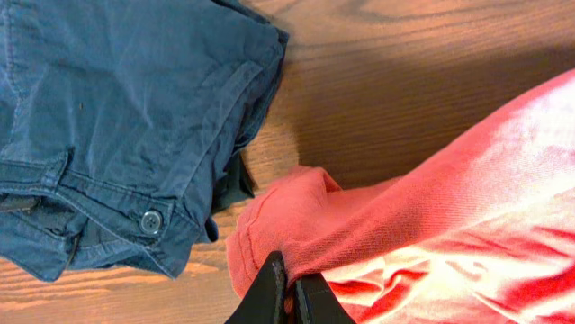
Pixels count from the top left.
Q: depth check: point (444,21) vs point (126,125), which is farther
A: point (444,21)
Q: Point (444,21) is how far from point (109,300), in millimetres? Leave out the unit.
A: 482
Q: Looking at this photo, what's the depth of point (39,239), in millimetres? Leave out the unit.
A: 229
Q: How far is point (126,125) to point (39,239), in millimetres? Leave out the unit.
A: 111
